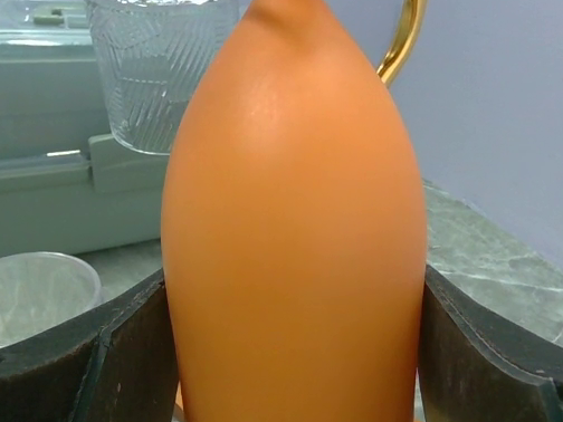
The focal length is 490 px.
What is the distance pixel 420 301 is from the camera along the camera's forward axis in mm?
114

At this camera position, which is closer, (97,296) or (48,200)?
(97,296)

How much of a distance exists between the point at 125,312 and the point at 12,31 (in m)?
0.399

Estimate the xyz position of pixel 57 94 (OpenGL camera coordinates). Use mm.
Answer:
(-186, 98, -421)

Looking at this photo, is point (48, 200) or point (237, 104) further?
point (48, 200)

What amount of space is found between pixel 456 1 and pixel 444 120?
165mm

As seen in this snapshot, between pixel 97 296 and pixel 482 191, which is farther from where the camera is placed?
pixel 482 191

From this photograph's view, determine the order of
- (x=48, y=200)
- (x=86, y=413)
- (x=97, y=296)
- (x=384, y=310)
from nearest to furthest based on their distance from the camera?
(x=86, y=413), (x=384, y=310), (x=97, y=296), (x=48, y=200)

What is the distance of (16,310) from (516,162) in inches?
23.08

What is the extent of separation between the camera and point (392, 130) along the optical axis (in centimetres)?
10.1

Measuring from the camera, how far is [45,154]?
43.4 cm

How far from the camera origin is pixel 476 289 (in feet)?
1.699

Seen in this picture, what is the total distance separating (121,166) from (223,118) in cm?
38.3

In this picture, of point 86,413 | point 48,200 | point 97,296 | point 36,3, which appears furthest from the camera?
point 36,3

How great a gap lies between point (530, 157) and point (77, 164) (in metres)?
0.518

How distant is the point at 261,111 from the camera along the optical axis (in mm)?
93

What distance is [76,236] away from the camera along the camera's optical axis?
0.483 metres

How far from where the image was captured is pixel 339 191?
93 mm

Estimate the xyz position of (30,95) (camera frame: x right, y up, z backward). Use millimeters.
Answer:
(-205, 95, -414)

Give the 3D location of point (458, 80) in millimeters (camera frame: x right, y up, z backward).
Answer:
(255, 187, -678)

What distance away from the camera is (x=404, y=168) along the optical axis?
0.334 ft

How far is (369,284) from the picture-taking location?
9.7 cm

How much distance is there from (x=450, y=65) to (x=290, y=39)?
0.662m
